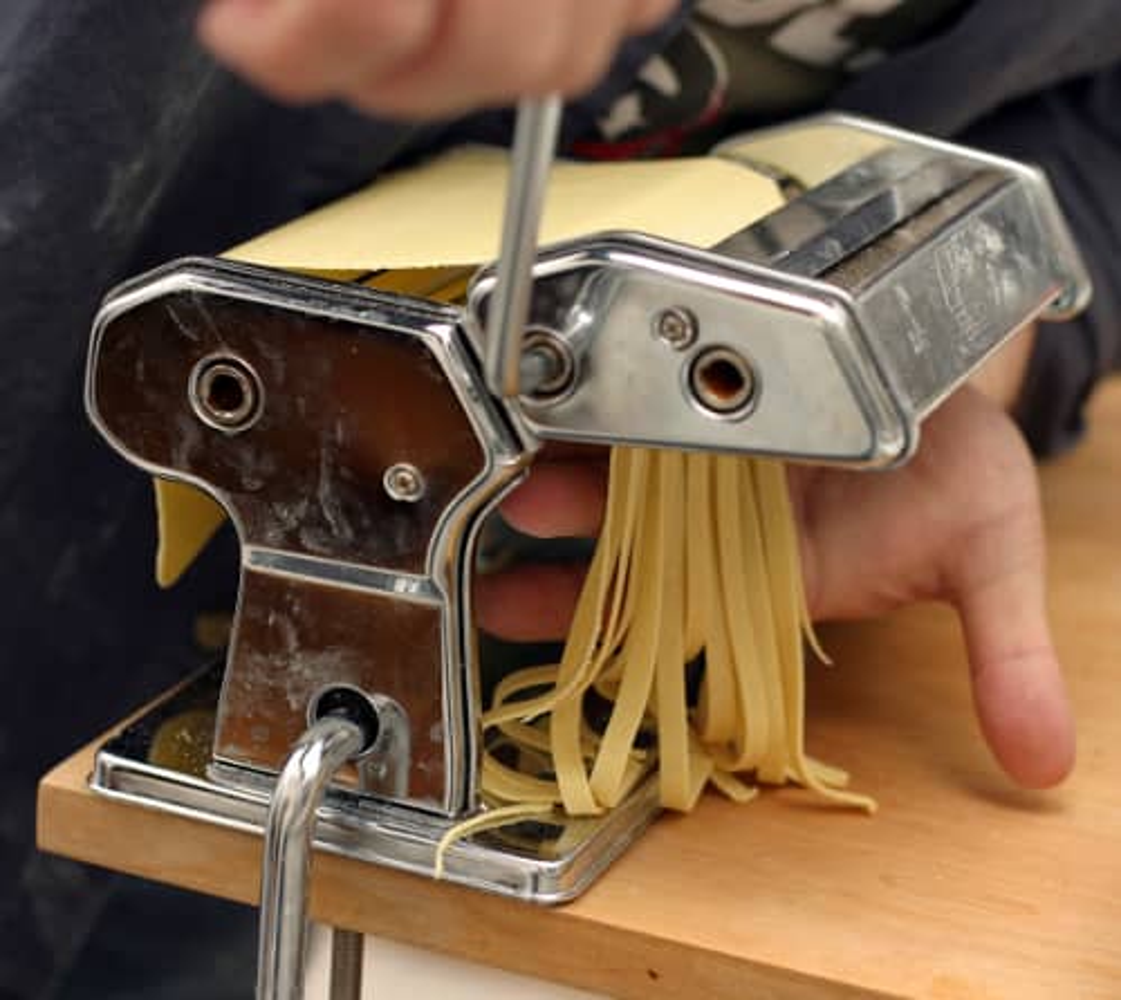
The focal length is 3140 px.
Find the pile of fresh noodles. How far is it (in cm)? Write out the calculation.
Location: (669, 651)
Opposite edges: (579, 812), (776, 463)
Size in the image = √((776 − 579)² + (812 − 463)²) = 401 px
Real size ≈ 9.5 cm
Depth = focal length × real size ÷ size in the image = 3140 × 9.5 ÷ 401 = 74.4 cm
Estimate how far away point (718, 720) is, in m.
0.753
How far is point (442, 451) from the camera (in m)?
0.683
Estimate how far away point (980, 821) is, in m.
0.748
